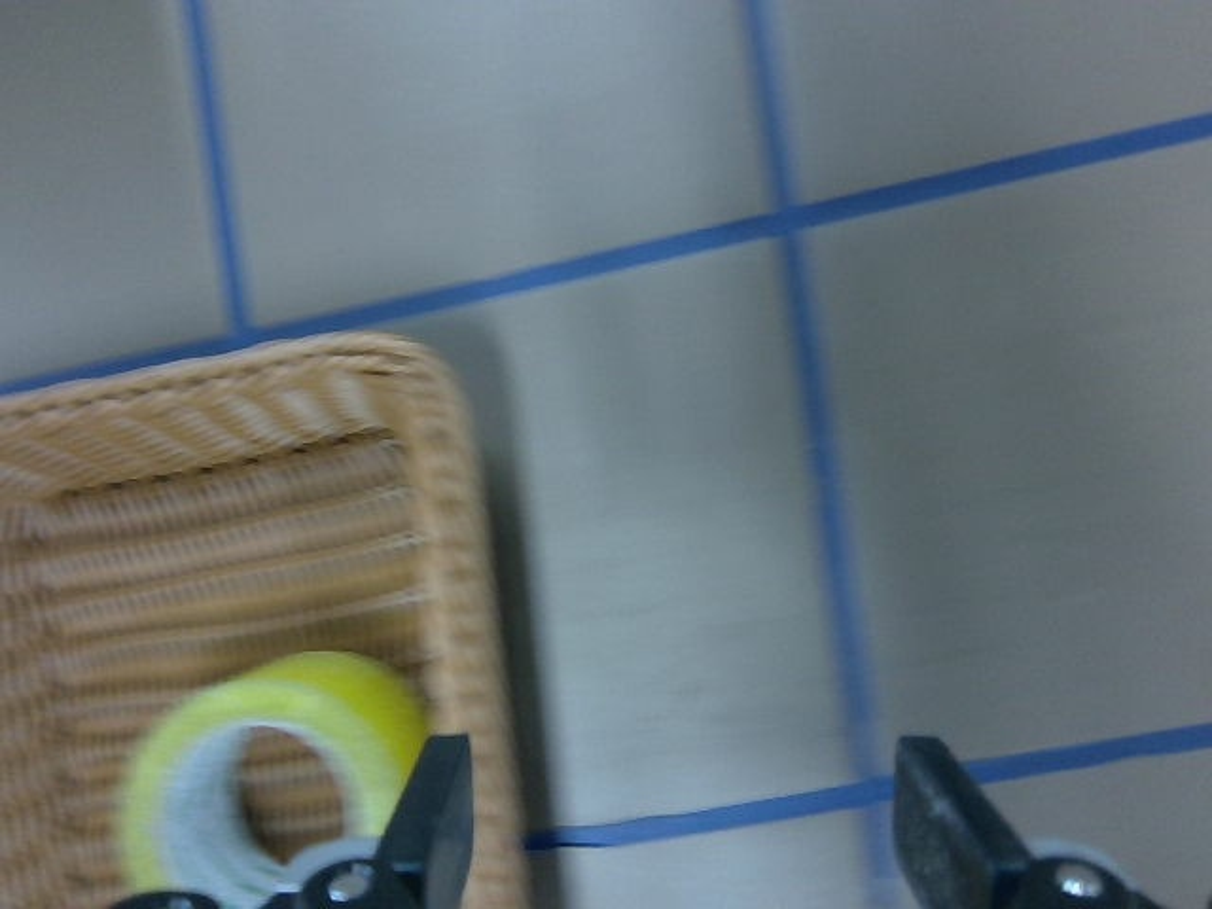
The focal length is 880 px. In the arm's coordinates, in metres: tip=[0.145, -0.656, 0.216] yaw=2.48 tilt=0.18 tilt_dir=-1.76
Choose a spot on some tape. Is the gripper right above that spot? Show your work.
Tape: pixel (182, 832)
Spot straight below the gripper: (686, 614)
Gap right in the image ~ -0.206 m
Gap up in the image ~ -0.083 m
Image right, in the arm's axes = (cos(yaw), sin(yaw)) = (cos(2.48), sin(2.48)) = (-0.789, 0.614)
Image up, in the arm's axes = (-sin(yaw), cos(yaw)) = (-0.614, -0.789)
Move = gap right * image right + gap up * image up = -0.206 * (-0.789, 0.614) + (-0.083) * (-0.614, -0.789) = (0.213, -0.061) m
Goal = tip + move = (0.145, -0.656) + (0.213, -0.061) = (0.358, -0.717) m
Distance to move = sqrt(0.213**2 + (-0.061)**2) = 0.222 m
Lined up (within 0.02 m)? 0.222 >= 0.02, so no
